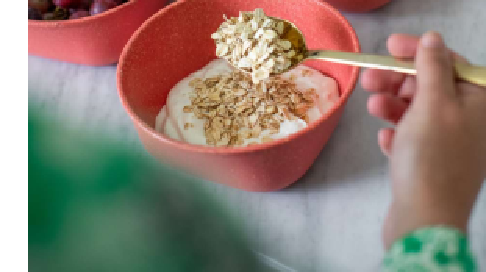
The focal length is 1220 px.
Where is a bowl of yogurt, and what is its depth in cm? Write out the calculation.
Pixel: (230, 97)
Edge pixels: (117, 85), (352, 91)
Span in the image = √((352 - 117)² + (91 - 85)²) = 235 px
True span ≈ 12.5 cm
Depth = focal length · true span / span in the image = 1220 · 12.5 / 235 = 64.9 cm
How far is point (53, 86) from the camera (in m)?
0.713
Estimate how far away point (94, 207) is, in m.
0.515
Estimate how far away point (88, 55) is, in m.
0.704
